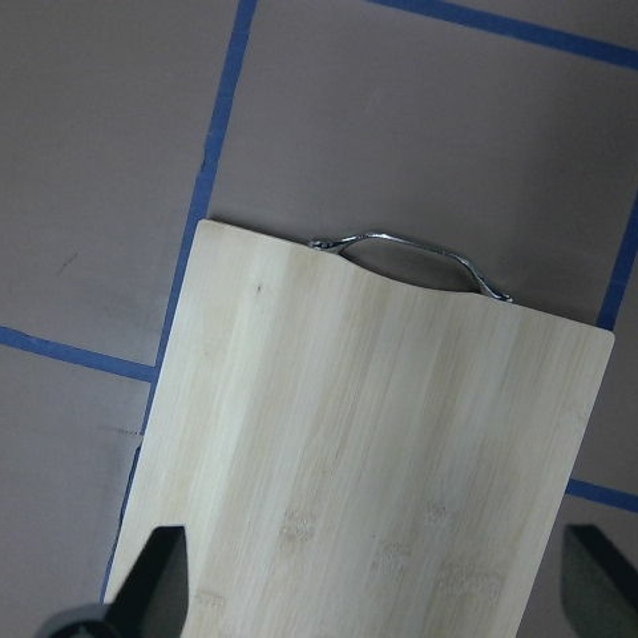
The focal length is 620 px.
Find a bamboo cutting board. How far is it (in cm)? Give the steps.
Pixel: (363, 439)
Opposite edges: (150, 415), (550, 526)
Apparent size = sqrt((550 - 150)^2 + (526 - 415)^2) = 415 px
True size: about 23.7 cm
Depth = focal length * true size / apparent size = 620 * 23.7 / 415 = 35.4 cm
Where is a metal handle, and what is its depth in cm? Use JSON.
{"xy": [322, 245], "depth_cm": 35.0}
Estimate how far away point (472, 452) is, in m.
0.347
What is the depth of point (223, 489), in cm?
35.7
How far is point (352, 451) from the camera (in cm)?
35.1
